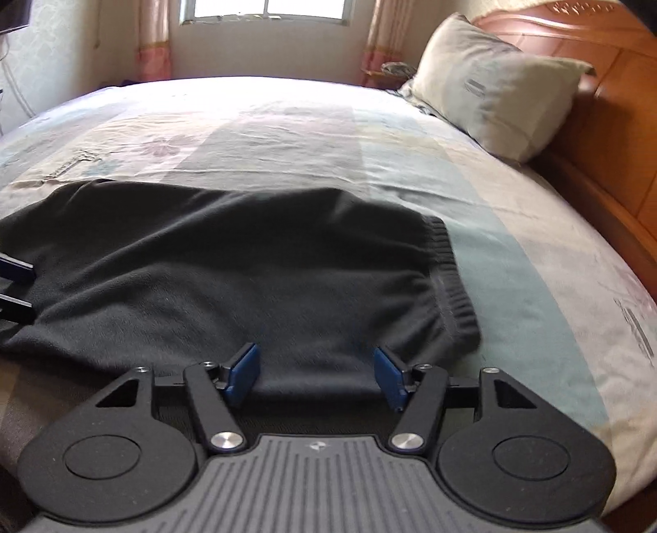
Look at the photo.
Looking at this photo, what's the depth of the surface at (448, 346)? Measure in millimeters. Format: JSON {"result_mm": 141}
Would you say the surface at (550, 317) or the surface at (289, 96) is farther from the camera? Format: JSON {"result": "surface at (289, 96)"}
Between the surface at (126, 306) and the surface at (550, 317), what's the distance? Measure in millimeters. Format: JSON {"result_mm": 325}
